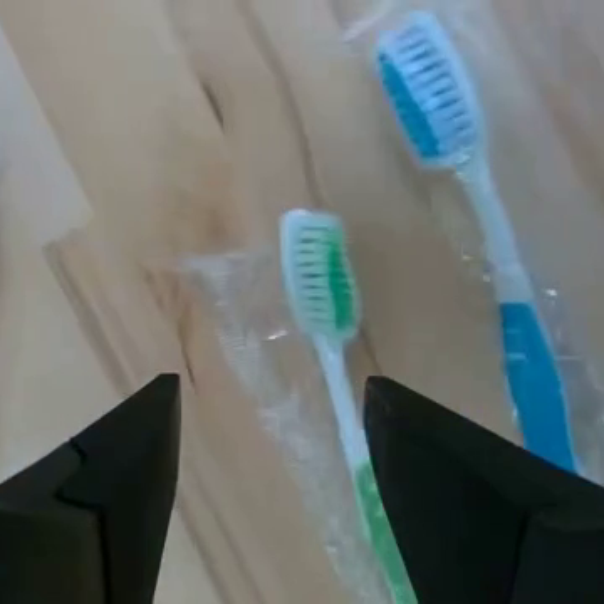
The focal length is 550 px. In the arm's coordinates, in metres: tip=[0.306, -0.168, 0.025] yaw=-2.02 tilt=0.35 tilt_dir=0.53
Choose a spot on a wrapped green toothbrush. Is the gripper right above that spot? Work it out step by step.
Wrapped green toothbrush: at (322, 319)
Spot straight below the gripper: (301, 352)
Offset right in the image ≈ 0.006 m
Offset up in the image ≈ 0.011 m
Image right, in the arm's axes = (cos(yaw), sin(yaw)) = (cos(-2.02), sin(-2.02)) = (-0.434, -0.901)
Image up, in the arm's axes = (-sin(yaw), cos(yaw)) = (0.901, -0.434)
Move = offset right * image right + offset up * image up = 0.006 * (-0.434, -0.901) + 0.011 * (0.901, -0.434) = (0.007, -0.010) m
Target = tip + move = (0.306, -0.168) + (0.007, -0.010) = (0.313, -0.178) m
Distance to move = sqrt(0.007^2 + (-0.010)^2) = 0.012 m
Lined up (within 0.02 m)? 0.012 < 0.02, so yes
